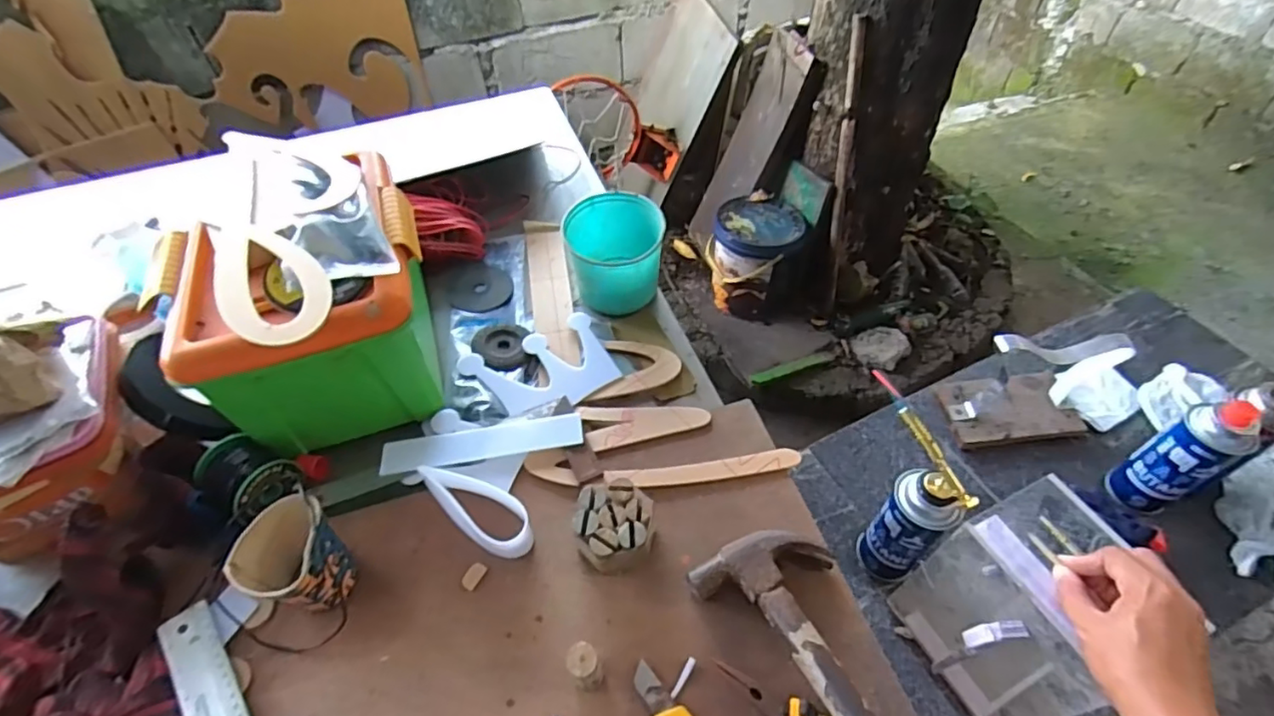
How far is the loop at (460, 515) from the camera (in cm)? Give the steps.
Edge pixels: (423, 466), (524, 556)
Physical size ≈ 13.4 cm
Size in pixels = √((524 - 423)² + (556 - 466)²) = 135 px
Focal length ≈ 600 px
Distance from the camera = focal length · physical size / size in pixels = 600 · 13.4 / 135 = 59.6 cm
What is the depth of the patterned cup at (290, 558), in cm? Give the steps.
Edge pixels: (222, 568), (356, 568)
Physical size ≈ 11.6 cm
Size in pixels = 356 - 222 = 134 px
Distance from the camera = focal length · physical size / size in pixels = 600 · 11.6 / 134 = 51.9 cm
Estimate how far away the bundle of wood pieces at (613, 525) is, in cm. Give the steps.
Edge pixels: (618, 479), (618, 571)
Physical size ≈ 8.5 cm
Size in pixels = 571 - 479 = 92 px
Distance from the camera = focal length · physical size / size in pixels = 600 · 8.5 / 92 = 55.4 cm
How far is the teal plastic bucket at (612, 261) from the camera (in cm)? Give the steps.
Edge pixels: (614, 190), (614, 317)
Physical size ≈ 16.2 cm
Size in pixels = 317 - 190 = 127 px
Distance from the camera = focal length · physical size / size in pixels = 600 · 16.2 / 127 = 76.5 cm
